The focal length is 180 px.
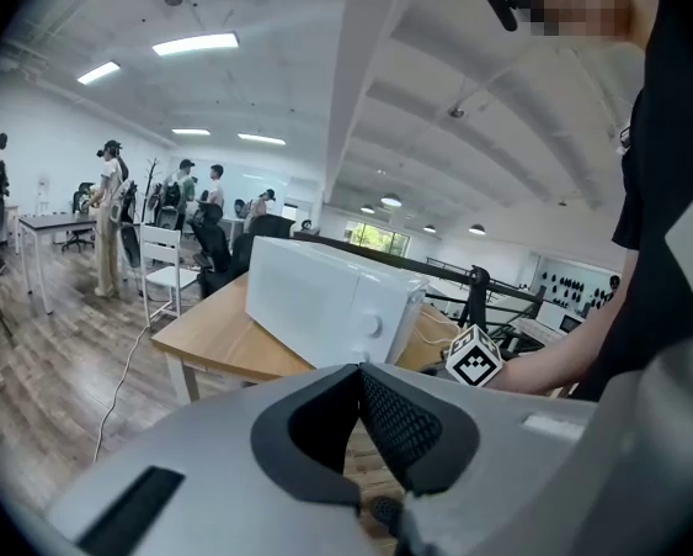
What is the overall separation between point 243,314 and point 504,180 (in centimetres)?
572.4

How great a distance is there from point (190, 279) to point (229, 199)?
4530mm

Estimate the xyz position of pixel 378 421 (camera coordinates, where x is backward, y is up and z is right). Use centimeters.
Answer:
(-8.4, -7.5, 1.6)

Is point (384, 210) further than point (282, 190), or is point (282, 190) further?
point (384, 210)

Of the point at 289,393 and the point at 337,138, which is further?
the point at 337,138

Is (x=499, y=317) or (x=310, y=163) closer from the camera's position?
(x=499, y=317)

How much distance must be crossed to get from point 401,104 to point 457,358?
394.1 cm

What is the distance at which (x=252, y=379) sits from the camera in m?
0.37

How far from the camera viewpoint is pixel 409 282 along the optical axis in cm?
36.1

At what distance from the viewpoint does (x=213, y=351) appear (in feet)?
1.23

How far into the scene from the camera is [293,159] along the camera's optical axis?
4863 mm

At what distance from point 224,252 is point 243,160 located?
4681mm

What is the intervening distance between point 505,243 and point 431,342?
6358mm

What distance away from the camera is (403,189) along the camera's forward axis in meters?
5.55

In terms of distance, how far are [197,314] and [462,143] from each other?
4.64 m

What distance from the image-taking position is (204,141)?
4.00 m

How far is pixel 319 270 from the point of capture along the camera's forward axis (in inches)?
15.28

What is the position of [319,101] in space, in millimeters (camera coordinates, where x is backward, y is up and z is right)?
(-2919, 3583, -612)

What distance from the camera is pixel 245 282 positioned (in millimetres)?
800

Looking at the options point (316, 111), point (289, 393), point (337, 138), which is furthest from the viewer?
point (316, 111)

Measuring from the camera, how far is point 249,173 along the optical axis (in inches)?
184.17

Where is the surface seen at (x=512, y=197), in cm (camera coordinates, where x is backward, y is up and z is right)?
(-392.7, 227.5, 473.7)

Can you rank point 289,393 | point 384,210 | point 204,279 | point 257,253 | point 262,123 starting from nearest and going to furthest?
point 289,393 < point 257,253 < point 204,279 < point 262,123 < point 384,210
